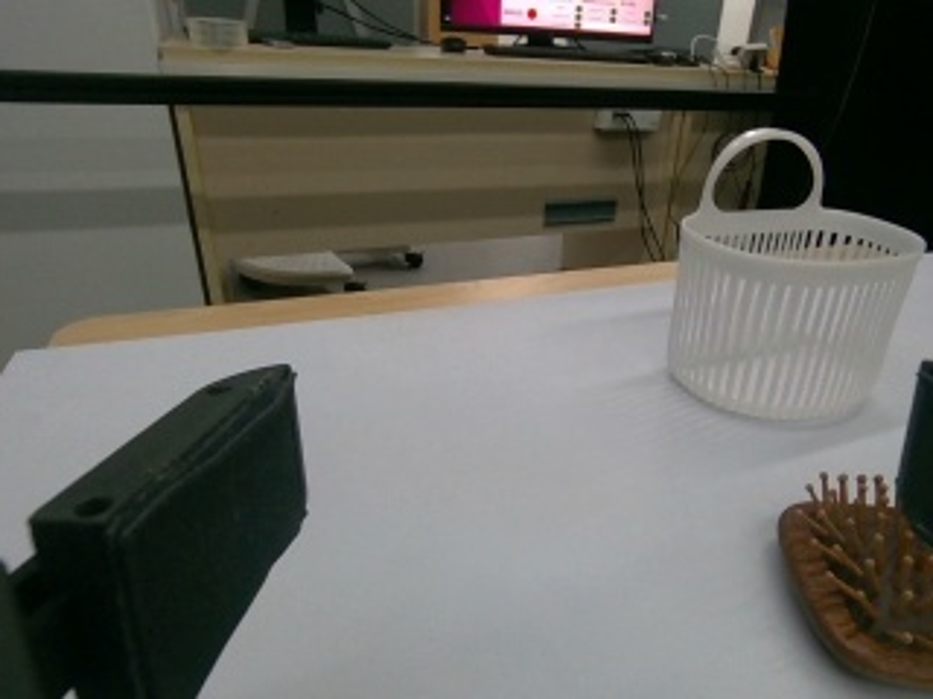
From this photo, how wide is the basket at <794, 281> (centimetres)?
Probably around 11.9 cm.
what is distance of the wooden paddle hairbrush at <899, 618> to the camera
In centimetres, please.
About 20.4 cm from the camera.
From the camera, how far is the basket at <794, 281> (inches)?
Roughly 11.9 in.
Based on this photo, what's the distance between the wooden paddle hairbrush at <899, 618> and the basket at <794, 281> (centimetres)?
Approximately 15.5 cm.
